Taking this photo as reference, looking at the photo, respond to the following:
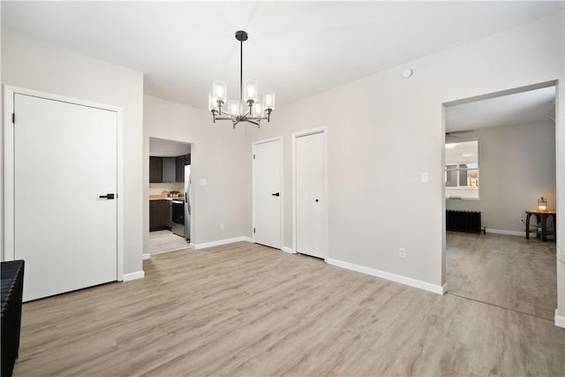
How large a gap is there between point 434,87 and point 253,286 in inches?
123

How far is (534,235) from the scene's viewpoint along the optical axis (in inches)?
221

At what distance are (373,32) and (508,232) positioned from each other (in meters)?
6.33

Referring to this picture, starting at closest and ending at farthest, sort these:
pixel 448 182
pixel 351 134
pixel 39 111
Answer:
pixel 39 111, pixel 351 134, pixel 448 182

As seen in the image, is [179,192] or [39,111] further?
[179,192]

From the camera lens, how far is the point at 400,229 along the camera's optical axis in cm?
300

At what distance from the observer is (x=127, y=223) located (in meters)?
3.02

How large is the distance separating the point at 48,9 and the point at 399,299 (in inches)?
168

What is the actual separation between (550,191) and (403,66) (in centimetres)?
531

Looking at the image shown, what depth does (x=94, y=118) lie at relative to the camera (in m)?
2.79

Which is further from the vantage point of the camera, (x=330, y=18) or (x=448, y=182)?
(x=448, y=182)

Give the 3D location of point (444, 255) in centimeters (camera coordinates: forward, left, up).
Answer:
(272, -185, -77)

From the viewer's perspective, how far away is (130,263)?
3.05 m

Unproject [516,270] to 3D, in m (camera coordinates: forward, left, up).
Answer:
(3.35, -3.28, -1.15)

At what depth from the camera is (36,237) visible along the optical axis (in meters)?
2.46

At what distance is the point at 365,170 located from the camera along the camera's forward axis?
333 cm

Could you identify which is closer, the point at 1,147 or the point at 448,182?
the point at 1,147

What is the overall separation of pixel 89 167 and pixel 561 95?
4.71 metres

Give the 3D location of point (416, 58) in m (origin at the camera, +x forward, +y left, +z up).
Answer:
(2.83, -1.59, 1.54)

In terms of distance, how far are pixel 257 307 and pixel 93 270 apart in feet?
6.68

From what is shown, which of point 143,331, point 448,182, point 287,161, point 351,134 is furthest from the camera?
point 448,182

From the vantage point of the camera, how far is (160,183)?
24.0 feet

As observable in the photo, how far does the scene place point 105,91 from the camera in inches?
114
